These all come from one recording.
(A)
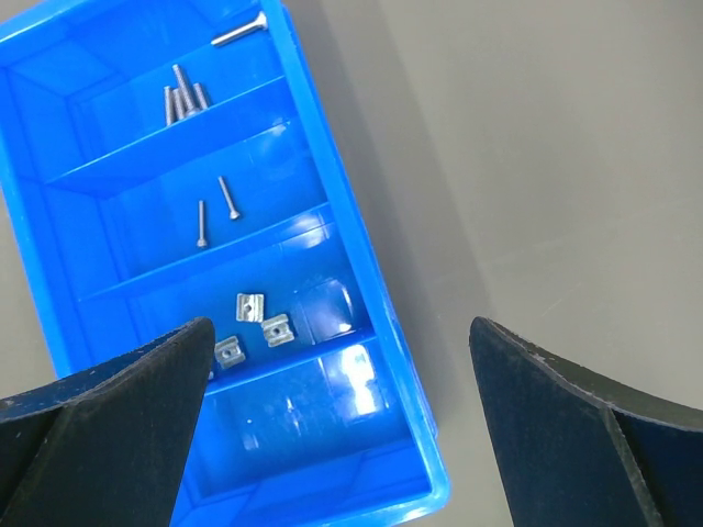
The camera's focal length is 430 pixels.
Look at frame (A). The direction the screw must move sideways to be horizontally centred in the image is right.
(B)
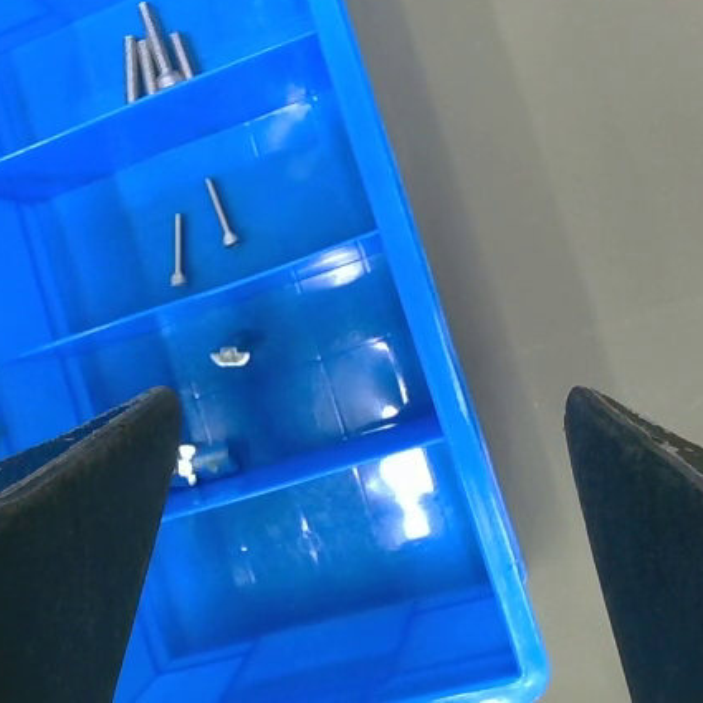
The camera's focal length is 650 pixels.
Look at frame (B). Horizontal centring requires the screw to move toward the right.
